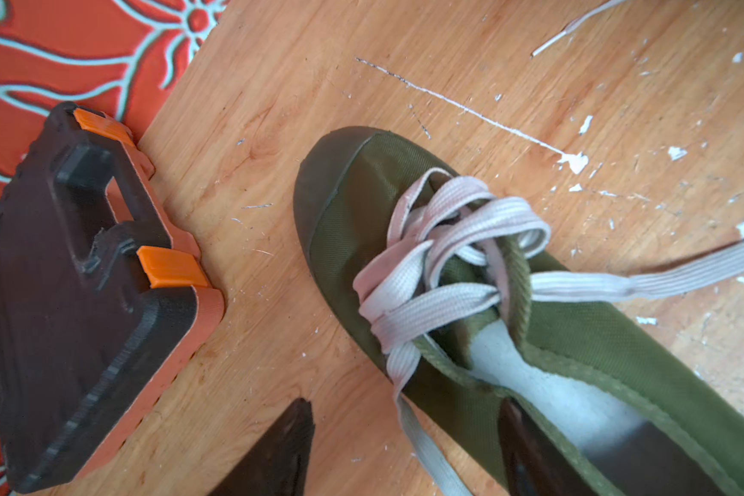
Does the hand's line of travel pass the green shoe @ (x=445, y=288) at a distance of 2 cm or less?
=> no
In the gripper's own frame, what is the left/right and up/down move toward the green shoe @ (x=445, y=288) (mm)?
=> The in-plane displacement from the gripper axis to the green shoe @ (x=445, y=288) amounts to 14 mm right and 36 mm up.
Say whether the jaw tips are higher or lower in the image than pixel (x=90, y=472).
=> In the image, the jaw tips appear higher than pixel (x=90, y=472).
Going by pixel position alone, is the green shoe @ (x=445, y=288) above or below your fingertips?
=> The green shoe @ (x=445, y=288) appears above the fingertips in the image.
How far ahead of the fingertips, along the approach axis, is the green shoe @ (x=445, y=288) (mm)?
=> The axial distance from the jaws to the green shoe @ (x=445, y=288) is 15 mm.
